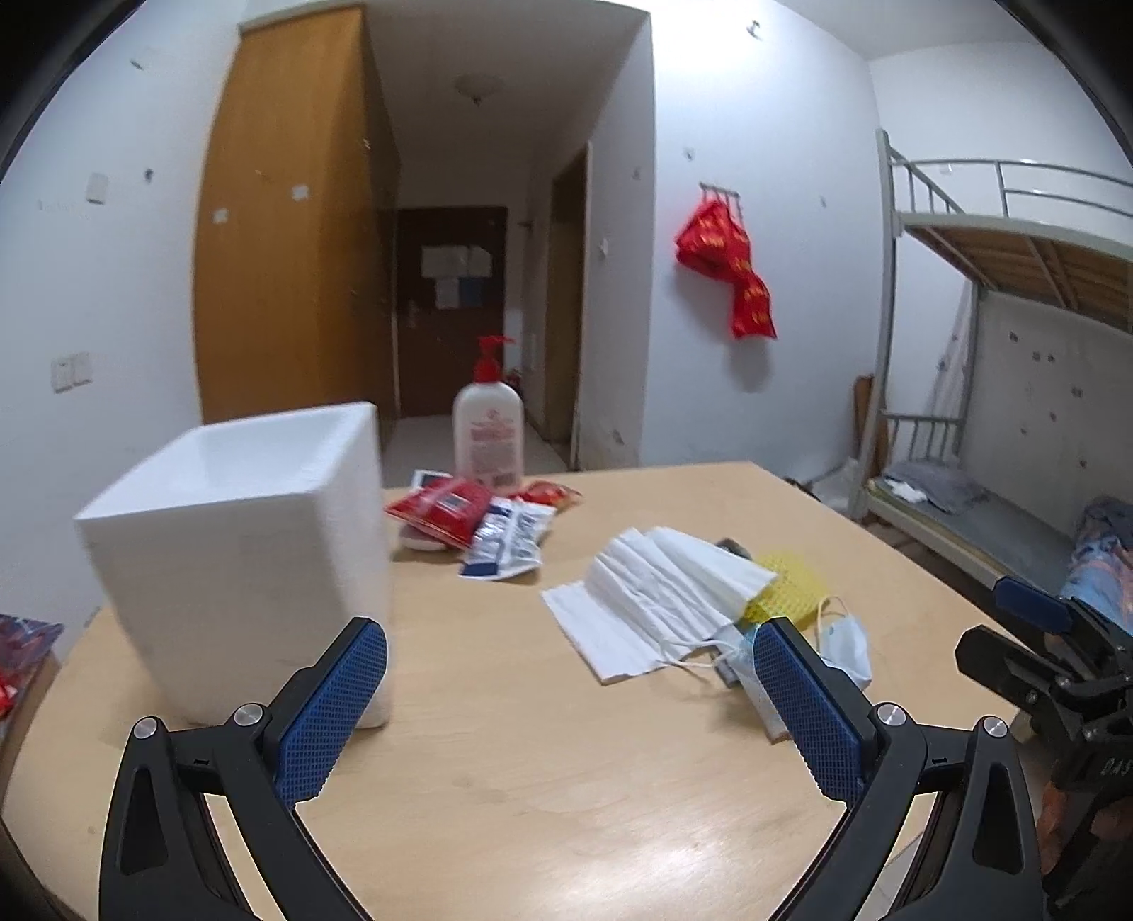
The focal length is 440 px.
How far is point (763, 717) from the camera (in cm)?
23.4
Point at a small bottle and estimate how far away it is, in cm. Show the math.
Pixel: (486, 411)
Edges: (453, 417), (523, 414)
Span in pixels = sqrt((523 - 453)**2 + (417 - 414)**2) = 70 px
Actual span ~ 8.3 cm
Distance = focal length * actual span / span in pixels = 440 * 8.3 / 70 = 52.2 cm
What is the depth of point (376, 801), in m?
0.18
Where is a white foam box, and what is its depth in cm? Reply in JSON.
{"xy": [238, 548], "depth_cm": 15.7}
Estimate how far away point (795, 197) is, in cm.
151.8
